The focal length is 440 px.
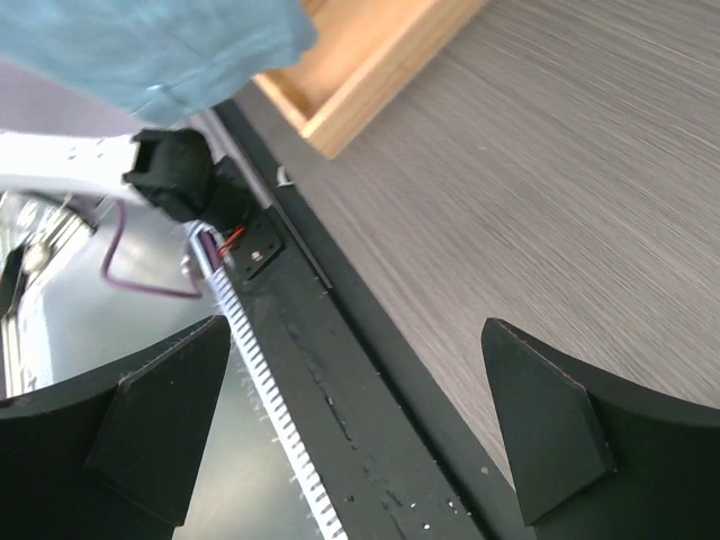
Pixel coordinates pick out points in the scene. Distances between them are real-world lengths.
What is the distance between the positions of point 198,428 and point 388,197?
37.2 cm

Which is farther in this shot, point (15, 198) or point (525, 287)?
point (15, 198)

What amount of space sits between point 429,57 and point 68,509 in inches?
20.31

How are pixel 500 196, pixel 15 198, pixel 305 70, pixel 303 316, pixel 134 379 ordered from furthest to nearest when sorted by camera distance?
pixel 15 198
pixel 305 70
pixel 303 316
pixel 500 196
pixel 134 379

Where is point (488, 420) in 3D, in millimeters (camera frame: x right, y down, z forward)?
(102, 121, 351)

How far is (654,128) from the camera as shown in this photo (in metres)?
0.352

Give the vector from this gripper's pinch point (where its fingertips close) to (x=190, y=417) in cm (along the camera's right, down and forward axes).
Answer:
(-4.2, 2.1, -3.4)

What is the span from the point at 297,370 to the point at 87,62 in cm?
31.8

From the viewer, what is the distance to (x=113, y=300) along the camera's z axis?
2.195 ft

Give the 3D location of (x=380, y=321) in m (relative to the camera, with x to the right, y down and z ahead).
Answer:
(0.019, 0.051, 0.434)

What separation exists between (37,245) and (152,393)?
36.94 inches

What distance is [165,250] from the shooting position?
25.05 inches

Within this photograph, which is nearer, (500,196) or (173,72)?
(173,72)

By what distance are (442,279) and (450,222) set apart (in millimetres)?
57

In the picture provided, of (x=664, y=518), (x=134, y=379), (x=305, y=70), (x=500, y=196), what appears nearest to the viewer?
(x=664, y=518)

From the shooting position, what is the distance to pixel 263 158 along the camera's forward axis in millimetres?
599

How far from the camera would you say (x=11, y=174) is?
0.454 metres

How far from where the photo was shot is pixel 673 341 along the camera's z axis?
304mm

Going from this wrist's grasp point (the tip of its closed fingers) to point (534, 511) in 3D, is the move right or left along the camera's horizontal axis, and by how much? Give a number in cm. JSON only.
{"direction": "right", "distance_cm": 4.4}

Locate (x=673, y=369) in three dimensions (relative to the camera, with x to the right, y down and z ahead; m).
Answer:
(0.214, 0.069, 0.300)

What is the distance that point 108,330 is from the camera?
2.138 feet

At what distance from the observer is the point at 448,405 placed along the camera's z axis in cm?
37.6

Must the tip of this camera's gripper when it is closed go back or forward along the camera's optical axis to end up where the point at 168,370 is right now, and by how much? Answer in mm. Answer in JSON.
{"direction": "back", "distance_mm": 48}

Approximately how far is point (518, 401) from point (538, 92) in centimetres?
38.2

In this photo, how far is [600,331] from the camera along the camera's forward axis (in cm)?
32.9

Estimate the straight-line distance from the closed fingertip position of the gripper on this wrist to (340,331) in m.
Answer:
0.299

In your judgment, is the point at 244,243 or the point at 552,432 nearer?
the point at 552,432
